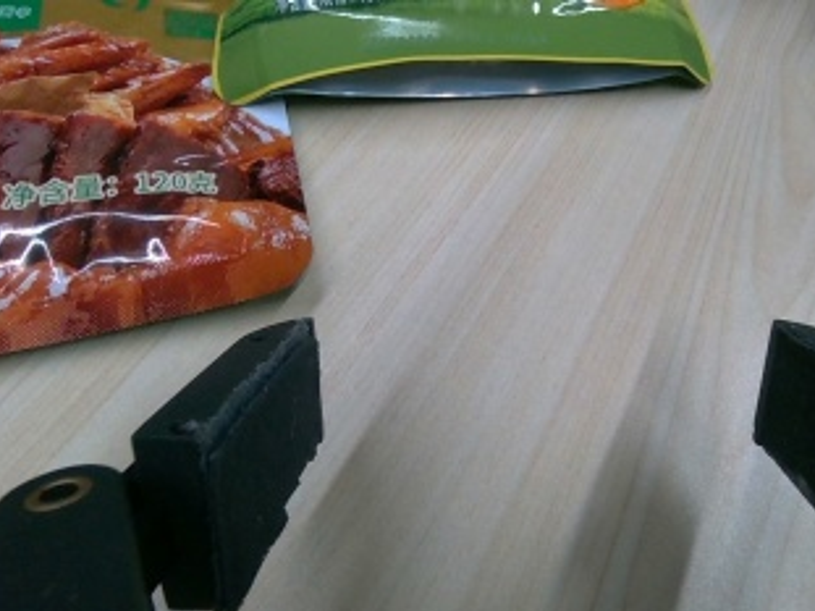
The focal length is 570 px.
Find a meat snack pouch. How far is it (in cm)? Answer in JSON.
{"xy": [121, 221], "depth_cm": 12.8}
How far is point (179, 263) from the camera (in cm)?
12.6
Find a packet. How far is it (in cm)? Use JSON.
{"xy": [391, 48], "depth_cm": 15.1}
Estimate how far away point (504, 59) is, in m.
0.16
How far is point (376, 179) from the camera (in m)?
0.15
